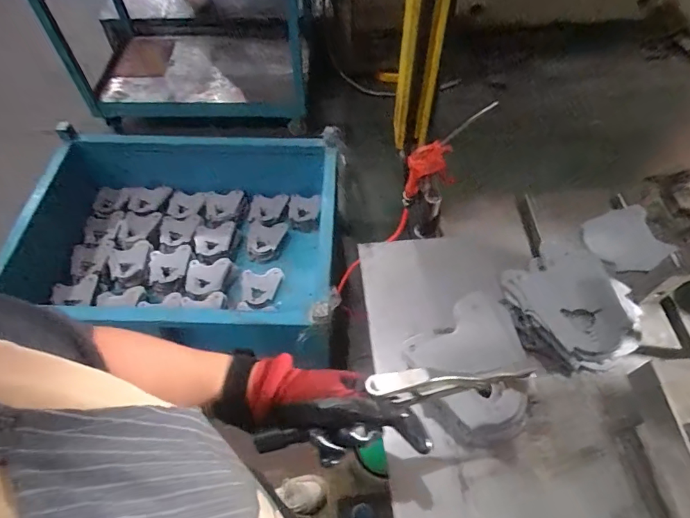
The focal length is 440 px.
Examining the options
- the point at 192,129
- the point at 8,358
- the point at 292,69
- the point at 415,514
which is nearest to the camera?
the point at 8,358

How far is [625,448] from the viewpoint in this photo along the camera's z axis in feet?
1.74

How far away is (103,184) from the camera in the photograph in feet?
5.57

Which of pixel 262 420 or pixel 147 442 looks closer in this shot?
pixel 147 442

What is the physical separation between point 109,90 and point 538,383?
7.826 feet

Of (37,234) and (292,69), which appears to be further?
(292,69)

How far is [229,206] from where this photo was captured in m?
1.69

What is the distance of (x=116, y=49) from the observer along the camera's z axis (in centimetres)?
230.7

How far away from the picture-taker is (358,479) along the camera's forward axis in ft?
1.86

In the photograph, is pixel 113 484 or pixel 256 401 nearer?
pixel 113 484

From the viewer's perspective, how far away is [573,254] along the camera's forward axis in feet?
2.01

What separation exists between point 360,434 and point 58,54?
2151 mm

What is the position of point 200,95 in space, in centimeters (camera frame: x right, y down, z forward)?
(-67.7, -76.4, 207.9)

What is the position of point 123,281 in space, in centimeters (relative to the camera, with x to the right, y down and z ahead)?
(-74.9, 7.5, 150.1)

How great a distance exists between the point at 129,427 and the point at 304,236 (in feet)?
4.77

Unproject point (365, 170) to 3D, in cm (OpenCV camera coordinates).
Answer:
(7.8, -33.1, 165.7)

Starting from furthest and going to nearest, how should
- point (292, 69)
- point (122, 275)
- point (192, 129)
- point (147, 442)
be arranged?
point (292, 69) → point (192, 129) → point (122, 275) → point (147, 442)

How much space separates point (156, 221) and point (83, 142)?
0.39 metres

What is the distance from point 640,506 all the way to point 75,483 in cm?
57.2

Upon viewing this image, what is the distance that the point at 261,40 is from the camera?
2359 millimetres

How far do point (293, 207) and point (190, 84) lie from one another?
42.06 inches

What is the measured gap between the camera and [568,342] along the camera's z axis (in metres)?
0.54

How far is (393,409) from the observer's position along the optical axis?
382mm
